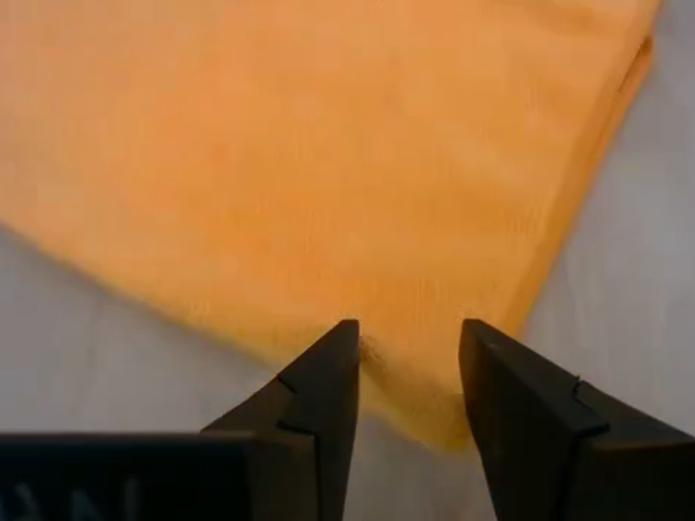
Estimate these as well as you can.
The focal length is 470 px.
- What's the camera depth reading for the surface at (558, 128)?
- 14.9 cm
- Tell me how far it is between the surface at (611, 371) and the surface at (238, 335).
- 10.6 cm
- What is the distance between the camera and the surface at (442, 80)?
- 16.2 cm
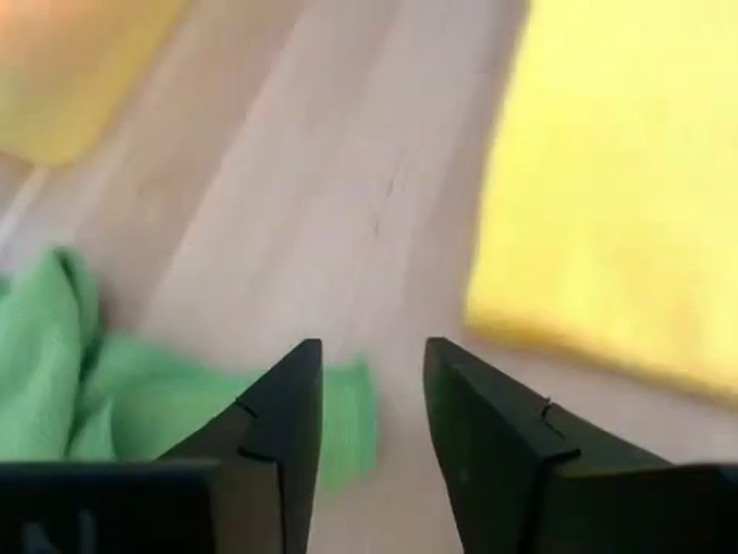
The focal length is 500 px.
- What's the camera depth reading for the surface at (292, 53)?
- 22.7 cm
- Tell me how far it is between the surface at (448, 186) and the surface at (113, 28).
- 17.8 cm
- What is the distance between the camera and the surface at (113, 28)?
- 22.7 cm
